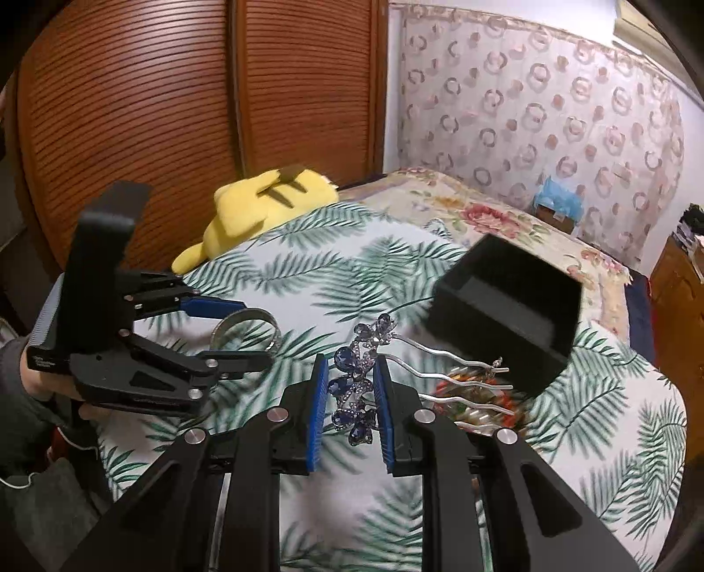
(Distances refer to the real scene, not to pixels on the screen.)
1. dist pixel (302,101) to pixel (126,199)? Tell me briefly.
Just about 0.980 m.
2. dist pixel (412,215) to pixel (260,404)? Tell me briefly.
Just about 0.957 m.
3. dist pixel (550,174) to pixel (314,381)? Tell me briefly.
Just about 2.126 m.
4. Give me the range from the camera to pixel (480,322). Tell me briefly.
Roughly 0.194 m from the viewpoint.
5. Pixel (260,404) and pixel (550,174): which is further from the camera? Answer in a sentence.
Pixel (550,174) is further.
